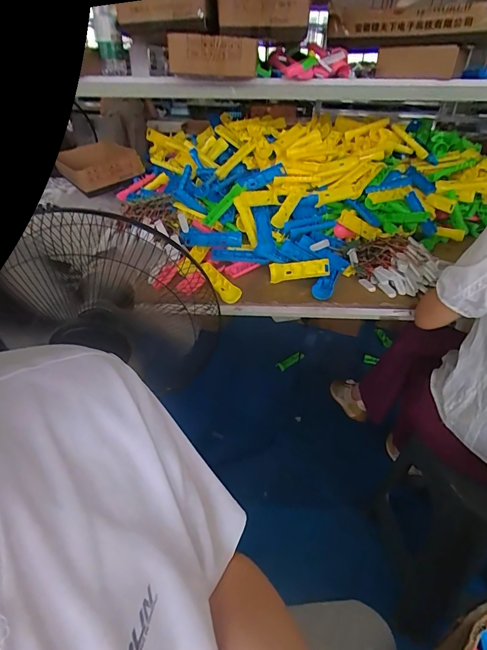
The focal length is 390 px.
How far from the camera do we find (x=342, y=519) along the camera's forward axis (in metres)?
1.322

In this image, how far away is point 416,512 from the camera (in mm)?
1193

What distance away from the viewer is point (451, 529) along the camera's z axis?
1109 millimetres

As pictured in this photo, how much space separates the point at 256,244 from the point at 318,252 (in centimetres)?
18.1

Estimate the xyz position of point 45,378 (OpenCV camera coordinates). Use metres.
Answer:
(-0.117, 0.032, 0.230)

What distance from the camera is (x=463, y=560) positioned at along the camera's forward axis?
3.471ft

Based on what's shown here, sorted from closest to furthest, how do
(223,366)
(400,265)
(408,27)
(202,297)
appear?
(202,297), (400,265), (408,27), (223,366)

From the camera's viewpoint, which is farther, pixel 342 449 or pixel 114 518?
pixel 342 449

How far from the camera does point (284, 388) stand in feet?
6.208

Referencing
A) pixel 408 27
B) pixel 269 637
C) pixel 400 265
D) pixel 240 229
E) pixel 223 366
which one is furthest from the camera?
pixel 223 366

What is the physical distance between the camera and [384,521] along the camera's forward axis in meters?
1.239

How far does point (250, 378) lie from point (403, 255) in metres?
1.099

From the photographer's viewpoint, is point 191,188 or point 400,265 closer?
point 400,265

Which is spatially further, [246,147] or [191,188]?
[246,147]

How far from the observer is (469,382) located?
0.852m

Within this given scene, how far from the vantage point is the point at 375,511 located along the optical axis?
4.176 ft

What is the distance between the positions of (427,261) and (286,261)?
40.8cm

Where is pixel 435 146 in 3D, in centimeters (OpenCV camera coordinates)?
(73.2, -68.0, 147.8)

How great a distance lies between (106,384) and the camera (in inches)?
9.96

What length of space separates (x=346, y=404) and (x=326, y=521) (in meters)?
0.459

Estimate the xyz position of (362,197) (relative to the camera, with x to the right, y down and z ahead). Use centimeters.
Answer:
(41.3, -44.3, 134.8)

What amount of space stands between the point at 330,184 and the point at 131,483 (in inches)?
49.91

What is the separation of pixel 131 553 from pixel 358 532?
1263 millimetres
